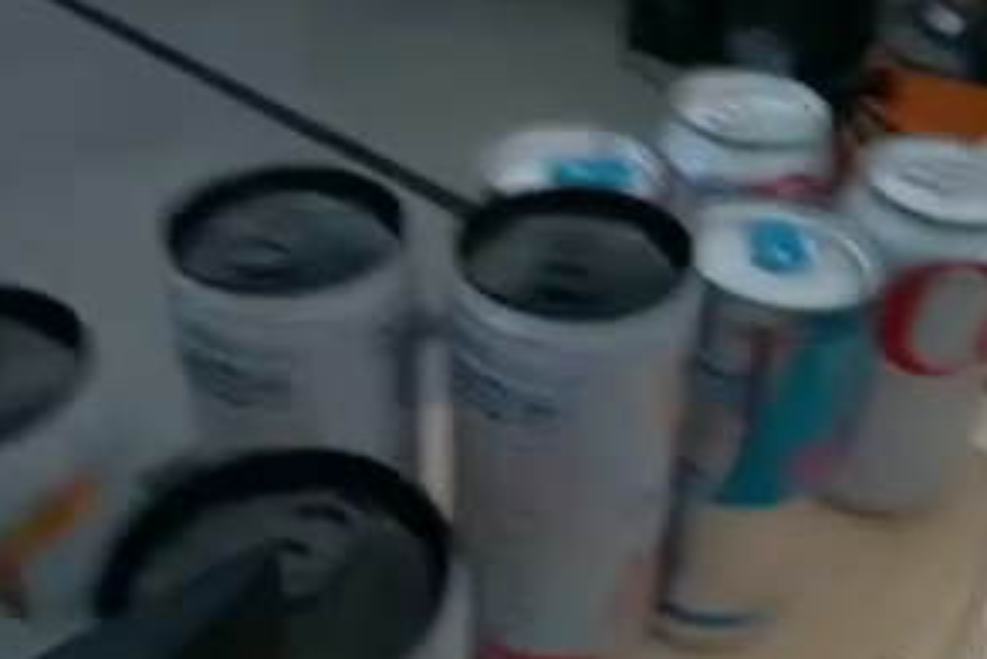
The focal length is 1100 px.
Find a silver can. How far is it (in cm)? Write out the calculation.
Location: (295, 285)
Edges: (174, 319), (414, 319)
Span in the image = 414 - 174 = 240 px
Actual span: about 5.1 cm
Distance from the camera = focal length * actual span / span in the image = 1100 * 5.1 / 240 = 23.4 cm
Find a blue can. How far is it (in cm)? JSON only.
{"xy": [782, 366], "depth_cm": 27.7}
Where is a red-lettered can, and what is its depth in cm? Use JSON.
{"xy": [745, 140], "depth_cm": 35.9}
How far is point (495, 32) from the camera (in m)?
3.34
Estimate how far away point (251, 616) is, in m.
0.09
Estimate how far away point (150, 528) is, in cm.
17.2
